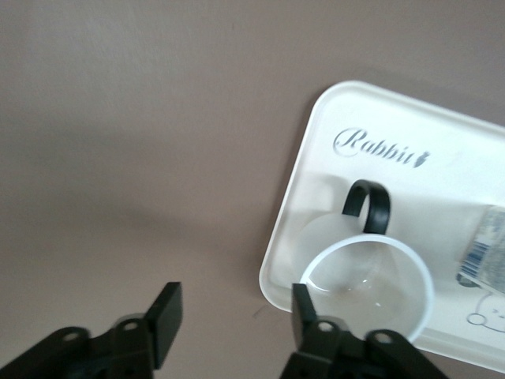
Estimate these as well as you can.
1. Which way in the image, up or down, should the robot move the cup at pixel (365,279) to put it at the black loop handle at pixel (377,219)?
Up.
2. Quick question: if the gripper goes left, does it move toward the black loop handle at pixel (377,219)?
No.
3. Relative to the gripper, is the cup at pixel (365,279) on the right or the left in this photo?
Right.
